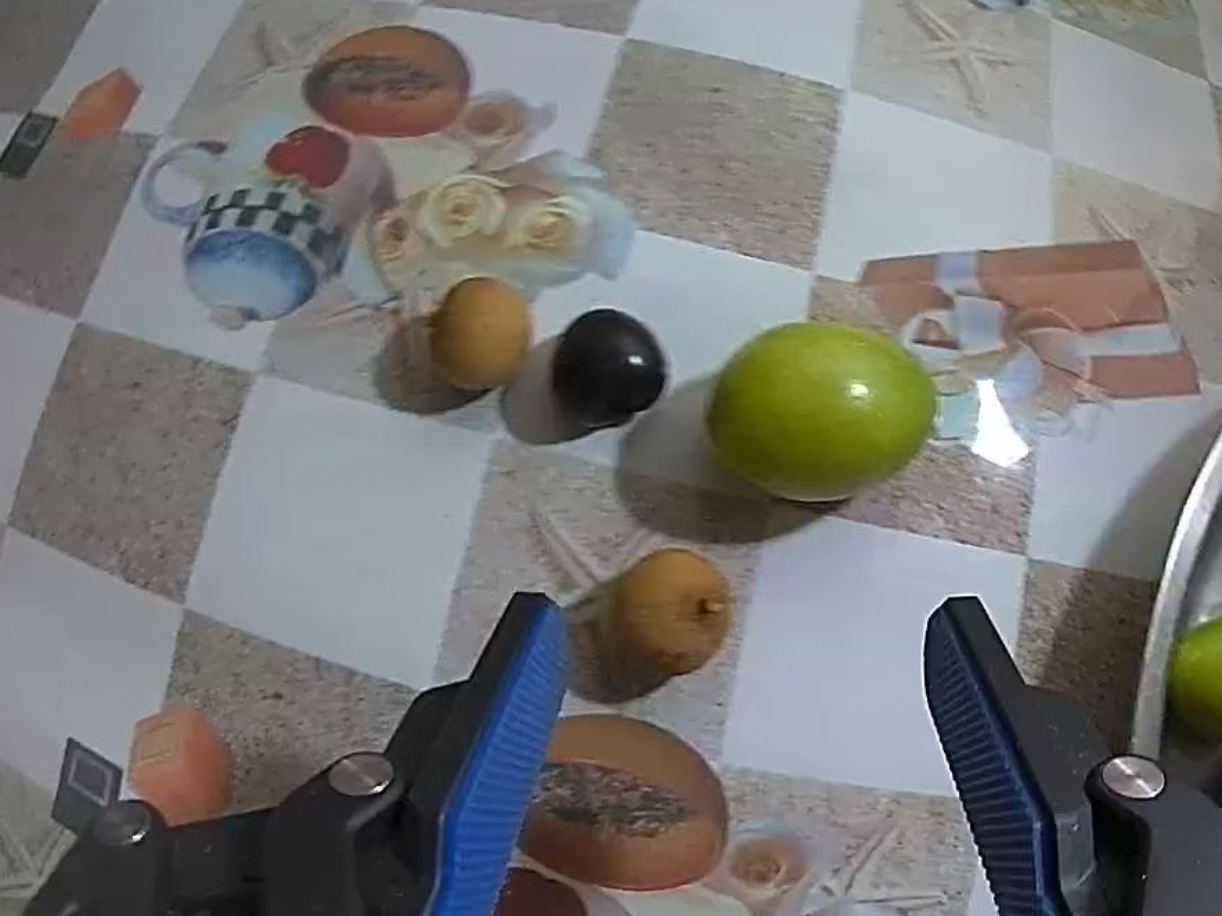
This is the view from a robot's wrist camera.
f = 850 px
Operator: Grasp planning: width of the green fruit seen at column 818, row 408?
(A) 3.2 cm
(B) 4.7 cm
Robot: B
Operator: please estimate depth for the green fruit seen at column 818, row 408
(A) 10.3 cm
(B) 48.1 cm
(C) 28.8 cm
(D) 17.2 cm
Robot: D
Operator: Where along the depth axis is the small brown round fruit seen at column 480, row 328, counting from the camera?
(A) 26.2 cm
(B) 18.1 cm
Robot: B
Operator: Find the real distance, not the image one, between the small brown round fruit seen at column 480, row 328 and the green fruit seen at column 818, row 408.
(A) 3.9 cm
(B) 7.5 cm
Robot: B
